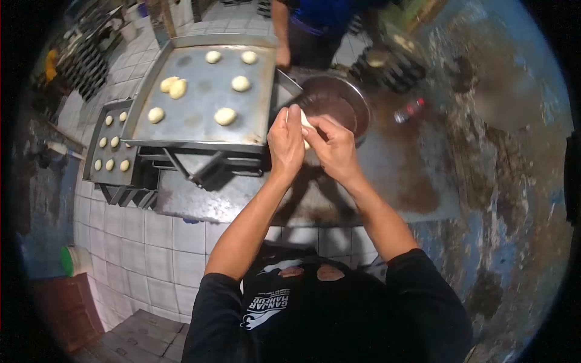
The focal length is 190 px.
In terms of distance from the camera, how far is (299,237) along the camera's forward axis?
4.659 feet

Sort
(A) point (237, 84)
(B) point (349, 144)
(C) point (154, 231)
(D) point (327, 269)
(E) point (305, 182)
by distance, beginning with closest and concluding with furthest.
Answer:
(B) point (349, 144) < (D) point (327, 269) < (A) point (237, 84) < (E) point (305, 182) < (C) point (154, 231)

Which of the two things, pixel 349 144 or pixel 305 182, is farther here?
pixel 305 182

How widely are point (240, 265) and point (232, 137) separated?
330mm

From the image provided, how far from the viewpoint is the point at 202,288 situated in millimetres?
265

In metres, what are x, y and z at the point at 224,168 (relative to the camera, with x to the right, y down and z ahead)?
(-0.251, -0.038, 0.614)

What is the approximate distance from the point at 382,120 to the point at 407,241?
822mm

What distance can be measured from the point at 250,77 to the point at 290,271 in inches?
22.26

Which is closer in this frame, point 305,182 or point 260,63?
point 260,63

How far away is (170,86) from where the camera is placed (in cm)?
45.1

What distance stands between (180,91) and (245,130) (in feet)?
0.894

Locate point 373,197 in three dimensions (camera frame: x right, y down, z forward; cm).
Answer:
(14.1, 3.5, 32.0)

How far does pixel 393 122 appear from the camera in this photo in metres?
0.964

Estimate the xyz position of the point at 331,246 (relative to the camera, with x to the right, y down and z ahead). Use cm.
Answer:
(28.8, 56.2, 145.4)

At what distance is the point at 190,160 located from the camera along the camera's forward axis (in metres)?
0.491

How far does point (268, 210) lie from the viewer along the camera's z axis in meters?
0.327

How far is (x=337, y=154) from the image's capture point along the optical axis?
12.01 inches

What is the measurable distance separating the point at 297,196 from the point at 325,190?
0.390 ft

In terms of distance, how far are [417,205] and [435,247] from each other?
776mm

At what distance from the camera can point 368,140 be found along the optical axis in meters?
0.863

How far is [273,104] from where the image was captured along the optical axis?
601 millimetres

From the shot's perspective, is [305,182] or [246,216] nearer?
[246,216]

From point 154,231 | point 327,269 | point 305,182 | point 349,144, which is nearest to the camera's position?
point 349,144
